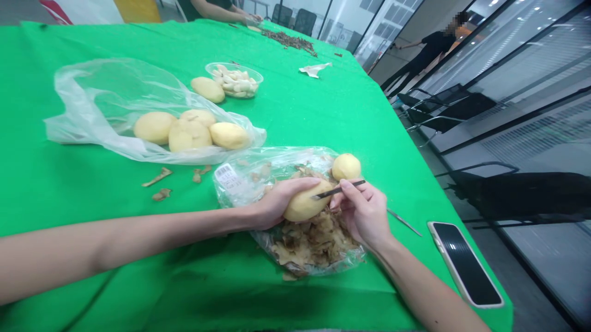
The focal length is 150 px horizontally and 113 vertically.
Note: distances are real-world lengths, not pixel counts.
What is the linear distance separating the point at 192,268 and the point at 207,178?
0.477 ft

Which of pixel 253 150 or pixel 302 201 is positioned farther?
pixel 253 150

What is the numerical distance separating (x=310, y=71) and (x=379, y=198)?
2.936 ft

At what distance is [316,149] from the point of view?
33.8 centimetres

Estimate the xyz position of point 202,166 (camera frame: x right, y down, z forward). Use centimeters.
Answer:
(-16.8, 0.4, 24.7)

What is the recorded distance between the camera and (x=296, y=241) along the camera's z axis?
0.203 metres

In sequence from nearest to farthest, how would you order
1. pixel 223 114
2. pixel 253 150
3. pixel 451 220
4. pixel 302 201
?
pixel 302 201, pixel 253 150, pixel 223 114, pixel 451 220

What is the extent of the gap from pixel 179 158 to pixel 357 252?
30.7 cm

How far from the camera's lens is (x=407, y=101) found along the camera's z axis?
7.692ft

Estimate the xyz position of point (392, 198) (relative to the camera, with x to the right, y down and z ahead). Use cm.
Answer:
(20.5, 10.2, 32.4)

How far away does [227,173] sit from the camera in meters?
0.207

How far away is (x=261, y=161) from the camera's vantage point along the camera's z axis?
0.846 ft

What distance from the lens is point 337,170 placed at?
27.8 cm

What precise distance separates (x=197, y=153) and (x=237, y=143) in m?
0.076

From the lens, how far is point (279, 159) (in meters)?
0.281

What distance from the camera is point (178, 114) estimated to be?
0.266 meters

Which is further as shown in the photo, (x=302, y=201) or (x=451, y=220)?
(x=451, y=220)

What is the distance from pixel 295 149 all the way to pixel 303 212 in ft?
0.585

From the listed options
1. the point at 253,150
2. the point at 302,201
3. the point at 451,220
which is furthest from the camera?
the point at 451,220

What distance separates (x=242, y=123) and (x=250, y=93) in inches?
8.39

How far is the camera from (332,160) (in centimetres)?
33.1

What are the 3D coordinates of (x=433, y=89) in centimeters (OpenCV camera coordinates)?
(362.0, -273.1, 396.3)

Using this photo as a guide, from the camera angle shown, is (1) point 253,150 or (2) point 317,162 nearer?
(1) point 253,150
